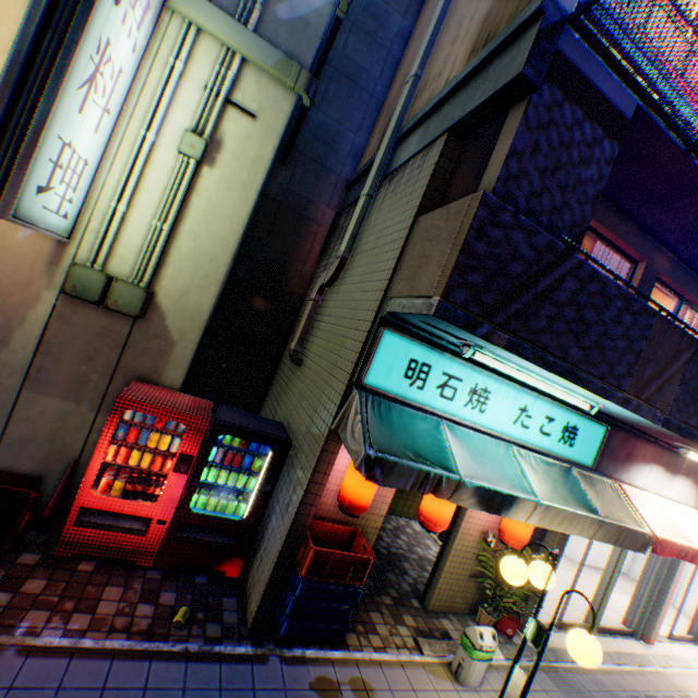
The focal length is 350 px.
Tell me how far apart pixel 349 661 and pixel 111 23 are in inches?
298

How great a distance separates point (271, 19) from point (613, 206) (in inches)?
231

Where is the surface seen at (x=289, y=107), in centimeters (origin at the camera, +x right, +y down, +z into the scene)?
(-89, -364, 525)

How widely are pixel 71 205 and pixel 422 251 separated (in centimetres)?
408

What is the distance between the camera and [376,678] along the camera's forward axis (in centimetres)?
427

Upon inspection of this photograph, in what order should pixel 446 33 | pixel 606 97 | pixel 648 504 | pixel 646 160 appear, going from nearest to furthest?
pixel 606 97 < pixel 646 160 < pixel 446 33 < pixel 648 504

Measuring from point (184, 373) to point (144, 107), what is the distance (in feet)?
12.0

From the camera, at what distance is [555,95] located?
3.45 m

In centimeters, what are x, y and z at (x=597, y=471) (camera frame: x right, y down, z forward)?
(435, 215, 612)

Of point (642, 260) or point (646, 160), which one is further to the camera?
point (642, 260)

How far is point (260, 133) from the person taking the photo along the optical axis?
516cm

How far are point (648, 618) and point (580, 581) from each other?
2.06 m

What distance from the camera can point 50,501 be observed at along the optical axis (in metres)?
4.89

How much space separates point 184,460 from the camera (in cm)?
449

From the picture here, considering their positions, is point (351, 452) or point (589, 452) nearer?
point (351, 452)

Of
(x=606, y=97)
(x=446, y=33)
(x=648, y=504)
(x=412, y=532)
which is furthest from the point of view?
(x=412, y=532)

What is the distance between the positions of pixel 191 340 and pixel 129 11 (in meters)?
3.76

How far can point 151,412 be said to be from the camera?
431cm

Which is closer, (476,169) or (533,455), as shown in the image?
(476,169)

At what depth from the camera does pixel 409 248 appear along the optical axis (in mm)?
4156

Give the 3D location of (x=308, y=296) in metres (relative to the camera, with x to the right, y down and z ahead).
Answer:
(-0.95, -1.23, 8.12)

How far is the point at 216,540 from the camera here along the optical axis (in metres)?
4.80

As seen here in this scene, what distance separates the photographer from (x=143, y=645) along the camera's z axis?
359cm
